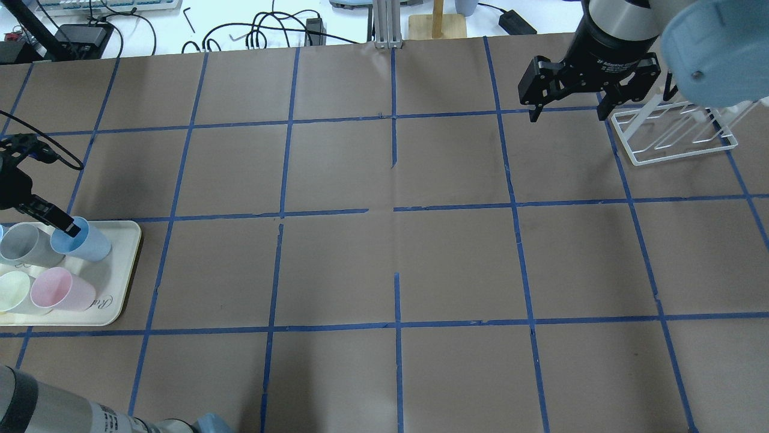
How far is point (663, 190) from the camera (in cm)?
86.6
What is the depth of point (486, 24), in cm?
118.7
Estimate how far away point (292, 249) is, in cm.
86.2
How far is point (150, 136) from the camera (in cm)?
99.7
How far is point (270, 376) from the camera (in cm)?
76.1
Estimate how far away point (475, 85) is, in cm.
100.2
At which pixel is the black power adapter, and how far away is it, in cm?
(510, 21), 116.2 cm
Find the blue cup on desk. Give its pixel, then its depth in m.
(466, 8), 1.177 m
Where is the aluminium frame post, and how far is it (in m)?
(387, 13), 0.972 m
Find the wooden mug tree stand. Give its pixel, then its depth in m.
(439, 24), 1.149 m
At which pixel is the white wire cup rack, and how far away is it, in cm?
(652, 134), 91.9 cm
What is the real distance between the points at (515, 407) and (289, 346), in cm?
41.3
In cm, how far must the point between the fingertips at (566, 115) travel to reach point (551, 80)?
7.7
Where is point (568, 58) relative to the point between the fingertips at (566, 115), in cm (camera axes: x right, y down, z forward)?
-4.5, -3.7, -11.0
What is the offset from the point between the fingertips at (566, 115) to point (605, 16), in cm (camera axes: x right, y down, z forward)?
-4.2, -4.8, -18.3
